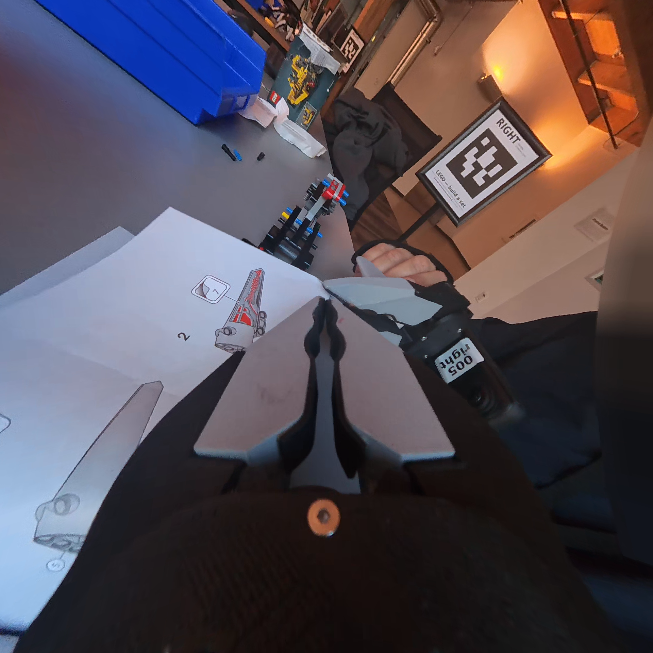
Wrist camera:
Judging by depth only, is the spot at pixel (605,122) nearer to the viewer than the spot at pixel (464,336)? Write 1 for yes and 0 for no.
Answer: 0
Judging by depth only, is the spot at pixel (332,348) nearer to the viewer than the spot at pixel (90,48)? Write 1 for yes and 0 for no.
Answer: 1
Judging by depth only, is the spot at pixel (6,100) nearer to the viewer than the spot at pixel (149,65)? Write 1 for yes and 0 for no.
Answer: 1
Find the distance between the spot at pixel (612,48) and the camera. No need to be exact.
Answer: I'd say 399 cm.
